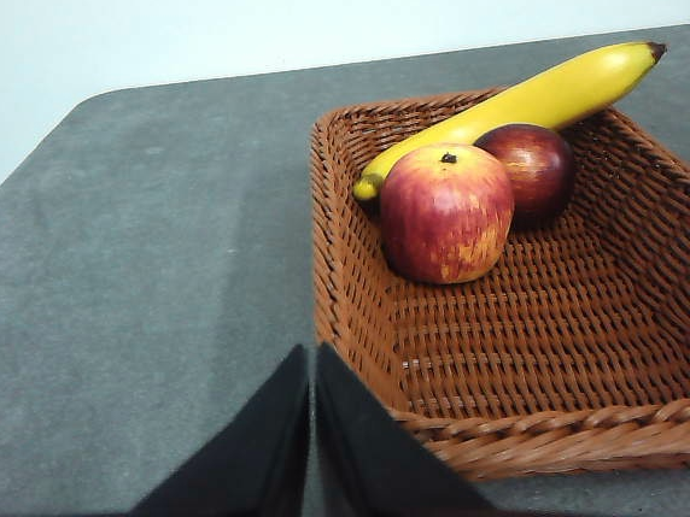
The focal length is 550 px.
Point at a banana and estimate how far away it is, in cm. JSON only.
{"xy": [520, 103], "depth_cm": 35.0}
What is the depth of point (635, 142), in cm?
31.6
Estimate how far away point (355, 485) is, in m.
0.074
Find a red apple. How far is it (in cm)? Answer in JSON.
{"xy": [445, 211], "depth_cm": 26.7}
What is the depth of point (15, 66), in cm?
67.7
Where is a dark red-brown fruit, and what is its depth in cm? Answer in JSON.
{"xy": [530, 166], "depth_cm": 30.7}
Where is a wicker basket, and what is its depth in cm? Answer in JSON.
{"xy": [498, 434], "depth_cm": 17.0}
